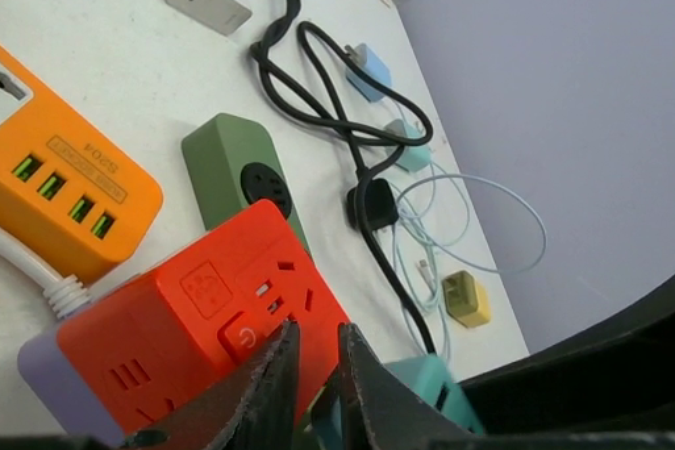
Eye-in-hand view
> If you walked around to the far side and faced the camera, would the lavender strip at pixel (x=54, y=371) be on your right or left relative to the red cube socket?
right
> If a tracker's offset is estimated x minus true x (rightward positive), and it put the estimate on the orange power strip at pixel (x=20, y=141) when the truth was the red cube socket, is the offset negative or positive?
negative
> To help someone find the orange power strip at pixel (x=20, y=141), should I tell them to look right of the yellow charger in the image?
no
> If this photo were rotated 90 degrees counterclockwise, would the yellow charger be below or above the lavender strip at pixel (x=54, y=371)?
above
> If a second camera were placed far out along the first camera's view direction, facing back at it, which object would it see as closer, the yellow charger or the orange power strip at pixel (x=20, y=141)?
the yellow charger
